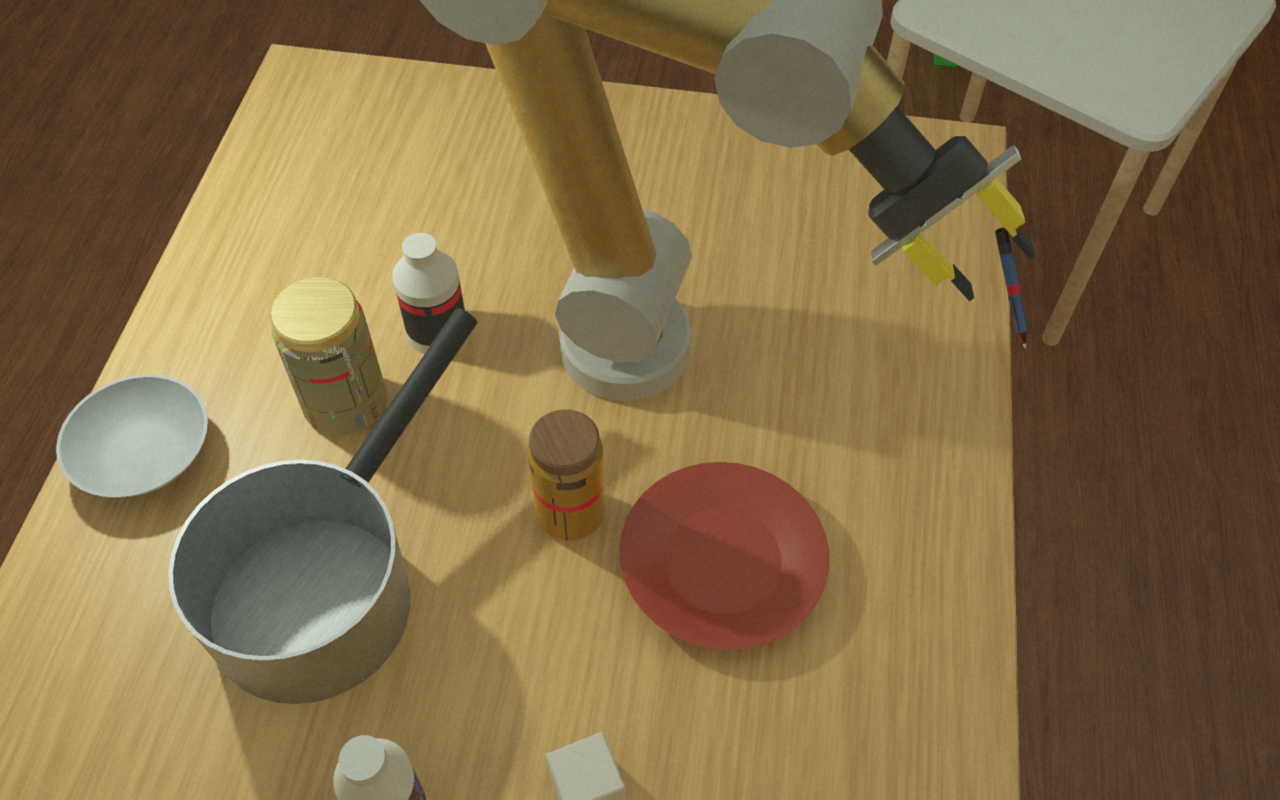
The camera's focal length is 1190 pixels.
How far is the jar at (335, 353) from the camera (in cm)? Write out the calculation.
Real span ≈ 7.3 cm
Edge pixels: (286, 370), (371, 342)
Apparent span = √((371 − 286)² + (370 − 342)²) = 89 px
Distance from the camera = focal length × real span / apparent span = 1190 × 7.3 / 89 = 97.6 cm
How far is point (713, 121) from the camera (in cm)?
132.3
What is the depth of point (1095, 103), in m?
1.63
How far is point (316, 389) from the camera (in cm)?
101.9
